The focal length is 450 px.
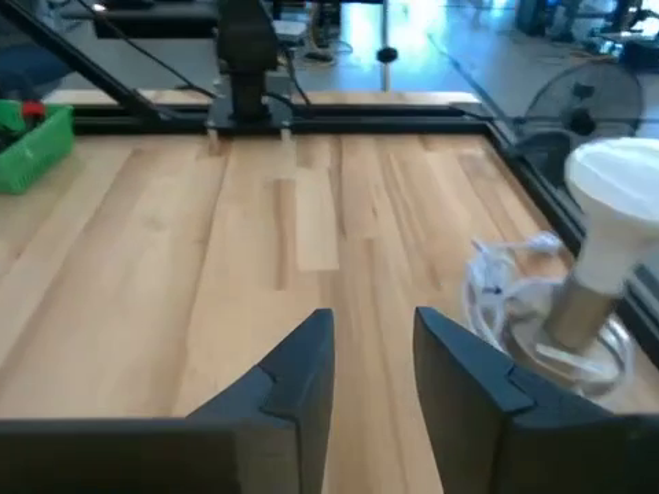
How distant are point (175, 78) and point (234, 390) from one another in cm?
103.1

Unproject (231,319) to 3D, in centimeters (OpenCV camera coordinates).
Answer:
(-8.6, 6.3, 39.0)

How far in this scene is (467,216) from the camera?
1.716 ft

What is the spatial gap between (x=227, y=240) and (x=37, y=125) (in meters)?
0.333

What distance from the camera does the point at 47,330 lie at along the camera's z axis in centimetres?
37.6

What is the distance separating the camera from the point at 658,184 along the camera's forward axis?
25.3 cm

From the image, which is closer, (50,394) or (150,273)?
(50,394)

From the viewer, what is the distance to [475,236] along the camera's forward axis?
1.613 feet

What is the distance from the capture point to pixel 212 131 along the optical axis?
0.649 m

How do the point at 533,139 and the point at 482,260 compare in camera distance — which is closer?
the point at 482,260

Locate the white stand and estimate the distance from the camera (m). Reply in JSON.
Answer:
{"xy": [648, 206], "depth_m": 0.246}

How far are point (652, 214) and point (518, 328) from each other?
0.492 feet

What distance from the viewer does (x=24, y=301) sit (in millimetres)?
401

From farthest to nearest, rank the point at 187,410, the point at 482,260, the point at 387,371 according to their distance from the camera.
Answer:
the point at 482,260 > the point at 387,371 > the point at 187,410

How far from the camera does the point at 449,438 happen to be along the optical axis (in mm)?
82

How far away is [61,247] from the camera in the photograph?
46.0 centimetres

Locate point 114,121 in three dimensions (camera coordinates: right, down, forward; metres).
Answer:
(-0.319, -0.186, 0.663)

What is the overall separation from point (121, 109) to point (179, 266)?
38.8cm
